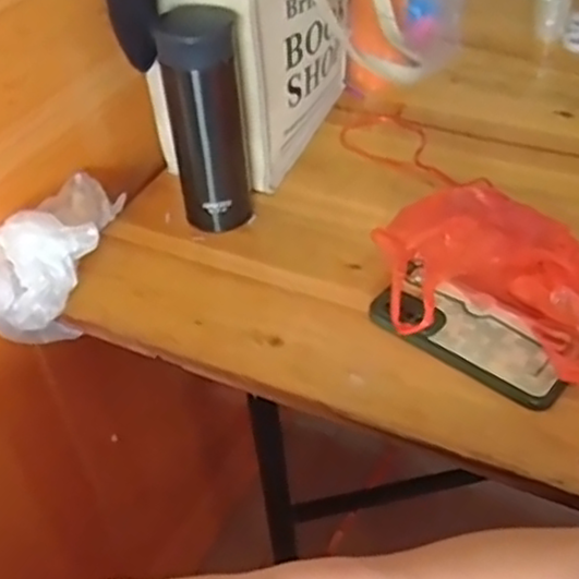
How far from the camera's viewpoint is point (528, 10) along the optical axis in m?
0.973

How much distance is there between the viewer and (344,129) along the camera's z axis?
0.851m

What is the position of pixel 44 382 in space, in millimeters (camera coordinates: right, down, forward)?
(-238, 90, 757)

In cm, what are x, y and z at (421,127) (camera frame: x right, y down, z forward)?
(14.7, -18.1, 85.2)

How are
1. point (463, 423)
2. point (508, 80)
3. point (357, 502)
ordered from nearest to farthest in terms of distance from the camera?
point (463, 423), point (508, 80), point (357, 502)

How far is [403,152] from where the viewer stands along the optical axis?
2.692 ft

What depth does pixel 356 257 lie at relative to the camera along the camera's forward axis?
2.273 feet

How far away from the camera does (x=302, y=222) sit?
74.6 centimetres

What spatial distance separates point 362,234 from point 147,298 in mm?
205

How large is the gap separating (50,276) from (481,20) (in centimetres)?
68.6

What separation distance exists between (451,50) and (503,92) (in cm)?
8.4

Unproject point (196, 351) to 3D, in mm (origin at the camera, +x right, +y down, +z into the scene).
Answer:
(-74, 50, 621)

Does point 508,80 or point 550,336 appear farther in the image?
point 508,80

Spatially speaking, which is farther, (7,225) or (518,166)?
(518,166)

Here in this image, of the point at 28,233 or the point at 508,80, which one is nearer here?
the point at 28,233

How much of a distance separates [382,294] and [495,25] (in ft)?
1.832

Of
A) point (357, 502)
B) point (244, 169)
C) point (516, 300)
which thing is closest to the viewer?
point (516, 300)

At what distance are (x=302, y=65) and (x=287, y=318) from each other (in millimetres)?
263

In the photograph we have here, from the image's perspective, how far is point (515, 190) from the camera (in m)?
0.749

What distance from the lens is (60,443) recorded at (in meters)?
0.806

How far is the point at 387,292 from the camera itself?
63.2 centimetres

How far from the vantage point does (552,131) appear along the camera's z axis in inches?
32.63

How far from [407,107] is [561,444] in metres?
0.473
